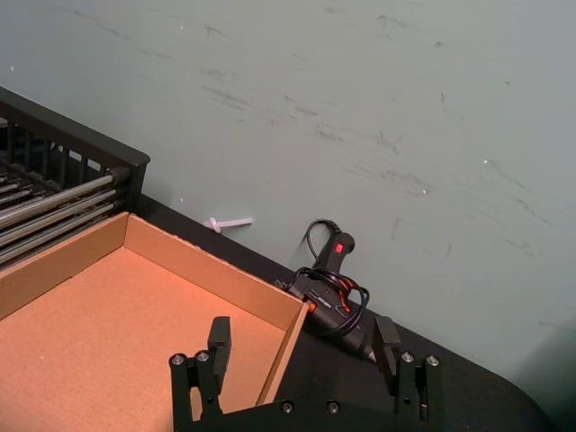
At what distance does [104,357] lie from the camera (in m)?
0.255

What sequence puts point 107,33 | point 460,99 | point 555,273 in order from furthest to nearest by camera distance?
point 107,33 > point 555,273 > point 460,99

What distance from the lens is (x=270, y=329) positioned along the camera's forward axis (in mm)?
340

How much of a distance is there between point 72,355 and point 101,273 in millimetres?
92

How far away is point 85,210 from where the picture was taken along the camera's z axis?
318 mm

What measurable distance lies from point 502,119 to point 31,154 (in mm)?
489

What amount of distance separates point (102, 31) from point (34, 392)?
39.2cm

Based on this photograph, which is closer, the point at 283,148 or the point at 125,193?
the point at 125,193

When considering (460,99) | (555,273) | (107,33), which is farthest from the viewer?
(107,33)

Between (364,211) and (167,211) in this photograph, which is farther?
(167,211)

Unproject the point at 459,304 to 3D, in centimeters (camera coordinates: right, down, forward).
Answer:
(19.3, 9.5, 40.2)

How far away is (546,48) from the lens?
30.2 cm

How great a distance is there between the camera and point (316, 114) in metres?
0.377

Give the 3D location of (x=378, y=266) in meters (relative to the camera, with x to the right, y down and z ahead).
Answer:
(0.103, 0.054, 0.416)

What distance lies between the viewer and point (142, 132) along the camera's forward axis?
449 mm

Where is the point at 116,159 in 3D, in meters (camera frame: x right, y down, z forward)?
(-0.170, -0.060, 0.345)

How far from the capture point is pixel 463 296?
39.8 cm

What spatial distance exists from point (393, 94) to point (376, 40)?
5.4 centimetres

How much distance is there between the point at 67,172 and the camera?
15.01 inches

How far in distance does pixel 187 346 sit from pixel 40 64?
1.399ft

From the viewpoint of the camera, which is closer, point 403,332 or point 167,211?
point 403,332

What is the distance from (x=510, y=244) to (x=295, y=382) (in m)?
0.259

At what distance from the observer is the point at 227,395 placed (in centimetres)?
26.5
